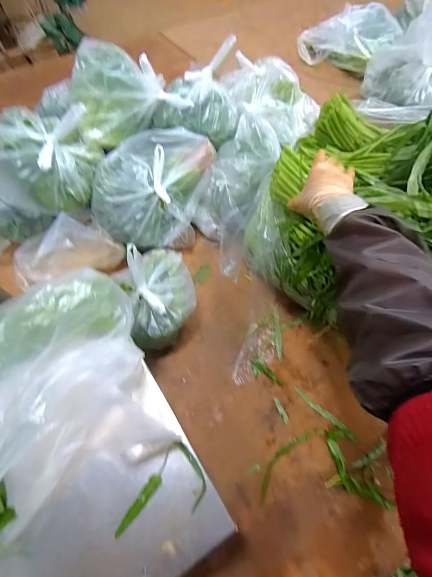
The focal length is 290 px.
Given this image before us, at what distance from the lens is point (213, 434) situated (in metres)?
0.52

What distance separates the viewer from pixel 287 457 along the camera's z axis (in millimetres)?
498

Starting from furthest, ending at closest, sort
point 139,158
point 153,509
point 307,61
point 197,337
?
point 307,61, point 139,158, point 197,337, point 153,509

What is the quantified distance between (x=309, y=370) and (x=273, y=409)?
106 millimetres

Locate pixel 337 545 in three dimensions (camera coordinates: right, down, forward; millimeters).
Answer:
(189, 400, 437)

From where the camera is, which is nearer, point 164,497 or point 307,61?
point 164,497

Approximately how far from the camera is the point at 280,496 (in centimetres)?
47.1

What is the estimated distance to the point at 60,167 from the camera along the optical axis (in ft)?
2.09

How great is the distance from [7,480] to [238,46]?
5.543 feet

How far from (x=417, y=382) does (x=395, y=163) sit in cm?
46.9

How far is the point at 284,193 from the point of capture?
541 mm

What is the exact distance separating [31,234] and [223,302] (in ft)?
1.60

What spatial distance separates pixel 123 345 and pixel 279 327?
333mm

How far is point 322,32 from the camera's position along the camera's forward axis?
115.3 centimetres

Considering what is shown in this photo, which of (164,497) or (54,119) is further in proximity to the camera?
(54,119)

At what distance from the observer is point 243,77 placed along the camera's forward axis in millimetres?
910

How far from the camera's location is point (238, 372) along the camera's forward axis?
1.899ft

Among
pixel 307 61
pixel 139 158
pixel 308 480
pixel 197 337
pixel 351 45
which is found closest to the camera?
pixel 308 480

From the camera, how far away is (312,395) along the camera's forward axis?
21.73 inches

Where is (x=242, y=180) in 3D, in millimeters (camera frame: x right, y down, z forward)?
(59, -240, 662)

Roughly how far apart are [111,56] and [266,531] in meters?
1.01

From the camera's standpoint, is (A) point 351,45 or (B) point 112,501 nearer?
(B) point 112,501

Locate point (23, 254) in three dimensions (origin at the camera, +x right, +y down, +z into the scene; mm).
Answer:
(-436, -74, 656)
